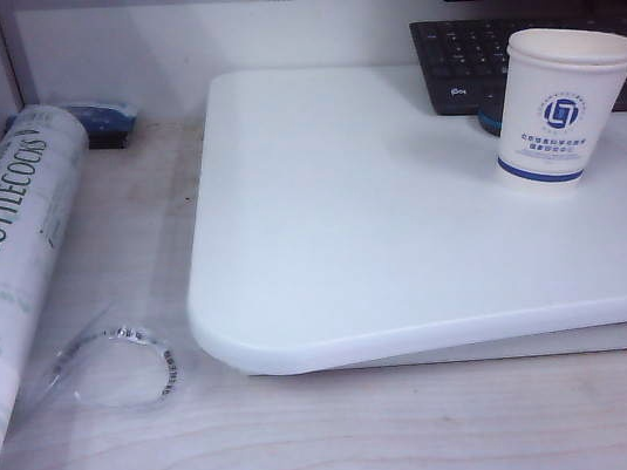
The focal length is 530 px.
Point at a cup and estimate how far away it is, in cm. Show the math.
Position in the image: (567, 73)
Edge pixels: (562, 186), (576, 30)
Span in the image = √((576 - 562)² + (186 - 30)²) = 157 px
Physical span ≈ 9.6 cm
Depth = focal length · physical span / span in the image = 530 · 9.6 / 157 = 32.4 cm
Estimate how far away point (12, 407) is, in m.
0.248
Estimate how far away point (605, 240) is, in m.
0.313
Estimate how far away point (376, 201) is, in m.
0.354
